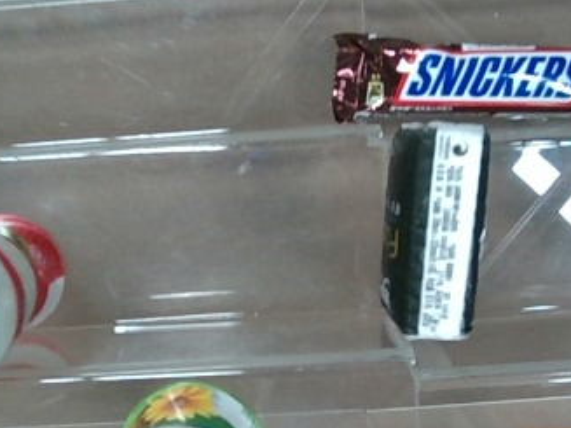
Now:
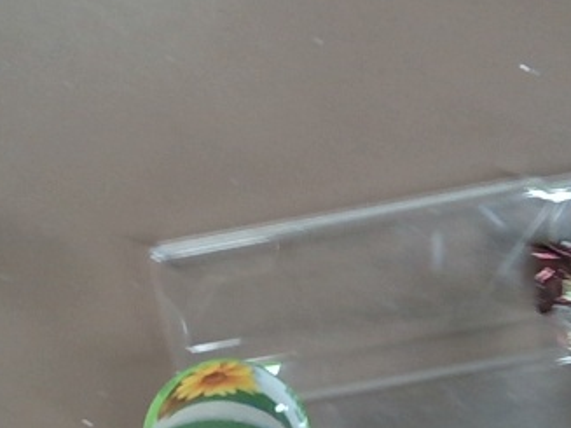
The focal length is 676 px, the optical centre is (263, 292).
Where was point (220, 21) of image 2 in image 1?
out of view
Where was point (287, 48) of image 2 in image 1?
out of view
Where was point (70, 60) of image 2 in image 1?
out of view
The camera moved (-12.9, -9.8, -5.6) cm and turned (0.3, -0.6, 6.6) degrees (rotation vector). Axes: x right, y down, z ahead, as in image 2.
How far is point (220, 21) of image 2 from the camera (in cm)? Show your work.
Match in image 1: out of view, so can't triangulate
Depth ≈ 39.1 cm
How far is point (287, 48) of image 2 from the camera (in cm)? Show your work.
Match in image 1: out of view, so can't triangulate
Depth ≈ 39.4 cm
